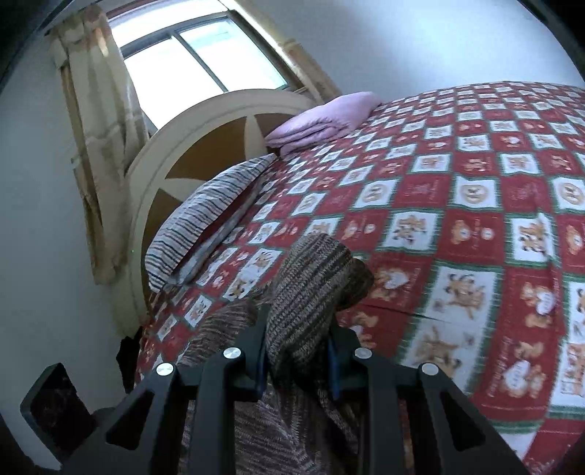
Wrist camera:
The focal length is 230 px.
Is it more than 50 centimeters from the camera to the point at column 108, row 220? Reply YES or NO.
YES
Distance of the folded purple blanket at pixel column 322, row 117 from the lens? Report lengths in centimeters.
I'd say 79 centimeters.
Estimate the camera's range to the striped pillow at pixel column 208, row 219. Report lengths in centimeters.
62 centimeters.
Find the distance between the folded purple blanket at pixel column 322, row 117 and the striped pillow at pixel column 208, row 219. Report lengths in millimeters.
My estimate is 610 millimeters.
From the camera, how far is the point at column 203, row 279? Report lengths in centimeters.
It's about 55 centimeters away.
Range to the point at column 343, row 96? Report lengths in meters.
0.88 meters or so.
